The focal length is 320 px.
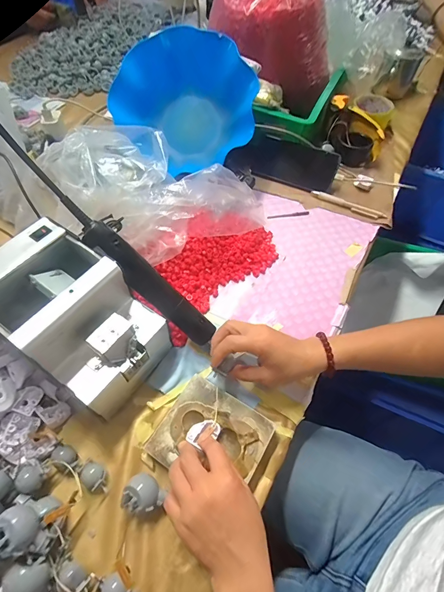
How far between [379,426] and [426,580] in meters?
0.744

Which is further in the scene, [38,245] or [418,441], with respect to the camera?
[418,441]

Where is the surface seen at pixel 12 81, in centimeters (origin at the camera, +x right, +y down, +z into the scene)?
(-61.2, -62.8, 94.2)

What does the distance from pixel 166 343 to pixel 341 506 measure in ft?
1.006

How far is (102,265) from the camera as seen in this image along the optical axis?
0.347 meters

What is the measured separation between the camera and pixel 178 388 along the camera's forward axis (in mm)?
420

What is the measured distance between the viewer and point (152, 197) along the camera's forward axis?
44.9cm

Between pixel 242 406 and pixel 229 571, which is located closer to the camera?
pixel 229 571

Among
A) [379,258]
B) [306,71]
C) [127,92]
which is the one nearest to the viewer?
[127,92]

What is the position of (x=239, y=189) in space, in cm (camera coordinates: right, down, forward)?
(2.9, -17.1, 51.9)

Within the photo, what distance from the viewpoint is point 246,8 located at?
64.1 cm

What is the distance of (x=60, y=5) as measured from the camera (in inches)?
47.34

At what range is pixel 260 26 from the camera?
24.97 inches

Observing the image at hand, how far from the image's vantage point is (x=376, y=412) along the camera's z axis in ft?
3.181

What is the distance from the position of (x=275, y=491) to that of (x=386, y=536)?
13.9cm

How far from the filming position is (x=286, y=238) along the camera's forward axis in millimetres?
574

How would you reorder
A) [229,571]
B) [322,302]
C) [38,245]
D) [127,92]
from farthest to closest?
[127,92] > [322,302] > [38,245] > [229,571]

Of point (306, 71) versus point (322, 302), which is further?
point (306, 71)

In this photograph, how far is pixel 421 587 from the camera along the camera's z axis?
1.025ft

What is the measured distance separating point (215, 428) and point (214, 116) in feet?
1.797

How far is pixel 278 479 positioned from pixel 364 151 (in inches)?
26.50

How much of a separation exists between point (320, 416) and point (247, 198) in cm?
81.5

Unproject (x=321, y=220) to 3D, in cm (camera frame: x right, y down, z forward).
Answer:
(18.9, -14.3, 61.2)
